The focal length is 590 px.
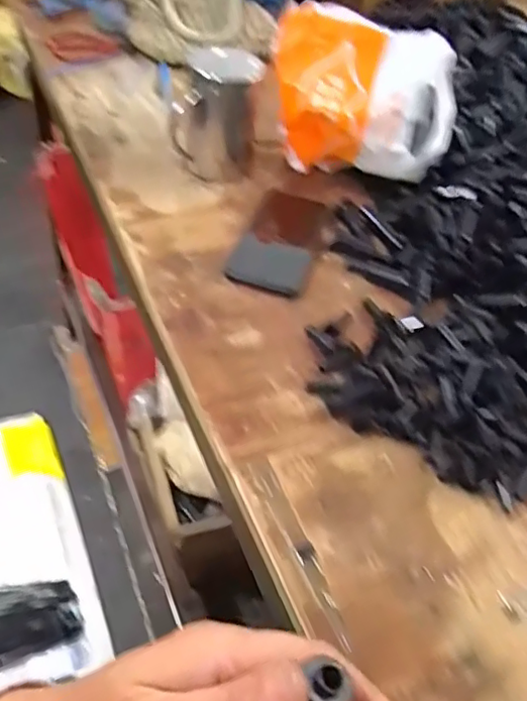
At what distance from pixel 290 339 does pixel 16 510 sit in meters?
0.86

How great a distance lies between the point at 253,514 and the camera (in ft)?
1.29

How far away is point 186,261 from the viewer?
22.19 inches

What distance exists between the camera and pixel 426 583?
0.38m

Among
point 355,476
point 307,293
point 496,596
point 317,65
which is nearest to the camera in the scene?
point 496,596

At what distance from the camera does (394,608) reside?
1.205ft

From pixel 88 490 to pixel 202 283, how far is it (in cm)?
80.5

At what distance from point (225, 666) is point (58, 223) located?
3.142ft

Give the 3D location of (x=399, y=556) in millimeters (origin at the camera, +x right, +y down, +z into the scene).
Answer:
(90, 137, 392)

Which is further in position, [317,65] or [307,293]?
[317,65]

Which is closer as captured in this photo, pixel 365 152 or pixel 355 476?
pixel 355 476

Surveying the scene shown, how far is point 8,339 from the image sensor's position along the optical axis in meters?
1.39

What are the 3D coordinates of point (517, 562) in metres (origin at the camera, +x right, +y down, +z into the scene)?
(0.172, 0.143, 0.399)

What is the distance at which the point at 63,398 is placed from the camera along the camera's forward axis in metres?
1.34

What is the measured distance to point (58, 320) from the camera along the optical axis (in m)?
1.42

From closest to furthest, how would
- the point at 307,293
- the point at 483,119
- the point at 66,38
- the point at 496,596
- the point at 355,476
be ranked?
the point at 496,596 → the point at 355,476 → the point at 307,293 → the point at 483,119 → the point at 66,38

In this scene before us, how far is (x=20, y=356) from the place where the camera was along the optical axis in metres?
1.38

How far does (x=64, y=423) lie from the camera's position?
1315mm

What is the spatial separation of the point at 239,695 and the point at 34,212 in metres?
1.62

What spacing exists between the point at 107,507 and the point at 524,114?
3.202 feet

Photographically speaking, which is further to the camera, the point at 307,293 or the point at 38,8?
the point at 38,8

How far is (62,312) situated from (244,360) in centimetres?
105.3

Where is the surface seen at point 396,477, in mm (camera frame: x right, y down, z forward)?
(97, 93, 431)
